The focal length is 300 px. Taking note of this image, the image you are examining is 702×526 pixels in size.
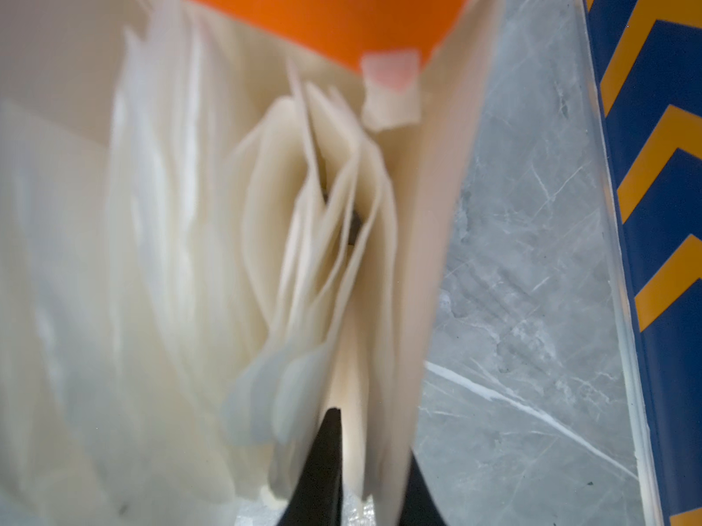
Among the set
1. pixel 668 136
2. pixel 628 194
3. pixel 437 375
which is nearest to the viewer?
pixel 437 375

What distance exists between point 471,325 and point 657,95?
20.6 centimetres

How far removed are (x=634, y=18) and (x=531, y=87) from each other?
119 mm

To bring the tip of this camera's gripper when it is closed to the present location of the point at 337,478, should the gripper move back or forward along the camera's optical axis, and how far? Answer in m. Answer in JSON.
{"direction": "back", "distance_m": 0.028}

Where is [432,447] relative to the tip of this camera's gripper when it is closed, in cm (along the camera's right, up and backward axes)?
(4.1, -4.7, -6.7)

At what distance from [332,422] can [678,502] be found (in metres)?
0.321

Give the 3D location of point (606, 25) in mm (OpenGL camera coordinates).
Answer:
(201, 175, -217)

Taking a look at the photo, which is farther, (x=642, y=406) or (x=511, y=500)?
(x=642, y=406)

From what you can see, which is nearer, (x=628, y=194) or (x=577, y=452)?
(x=577, y=452)

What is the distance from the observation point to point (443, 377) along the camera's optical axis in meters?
0.164

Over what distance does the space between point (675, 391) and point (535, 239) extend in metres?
0.173

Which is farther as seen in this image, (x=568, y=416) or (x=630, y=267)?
(x=630, y=267)

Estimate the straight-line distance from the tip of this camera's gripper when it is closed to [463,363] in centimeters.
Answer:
9.2

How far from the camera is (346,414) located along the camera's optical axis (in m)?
0.123

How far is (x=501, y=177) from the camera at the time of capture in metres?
0.169

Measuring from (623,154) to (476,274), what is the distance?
0.176 metres

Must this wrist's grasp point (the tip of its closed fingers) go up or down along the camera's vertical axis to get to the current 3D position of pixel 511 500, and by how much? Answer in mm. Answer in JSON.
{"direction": "down", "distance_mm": 79}

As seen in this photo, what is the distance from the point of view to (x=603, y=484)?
174 mm

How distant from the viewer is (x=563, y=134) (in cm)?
17.4

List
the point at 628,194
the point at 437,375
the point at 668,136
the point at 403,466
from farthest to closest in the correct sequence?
the point at 628,194 > the point at 668,136 > the point at 437,375 > the point at 403,466

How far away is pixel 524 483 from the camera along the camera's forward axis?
169 millimetres

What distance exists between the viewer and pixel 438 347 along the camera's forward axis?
6.44 inches

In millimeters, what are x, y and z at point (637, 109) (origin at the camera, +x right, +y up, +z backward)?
(214, 107, -205)

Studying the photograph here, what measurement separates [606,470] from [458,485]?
96 millimetres

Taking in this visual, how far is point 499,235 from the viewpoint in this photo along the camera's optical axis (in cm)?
16.8

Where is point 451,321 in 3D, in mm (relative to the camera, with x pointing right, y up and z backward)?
(57, -31, -165)

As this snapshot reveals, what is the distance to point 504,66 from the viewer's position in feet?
0.558
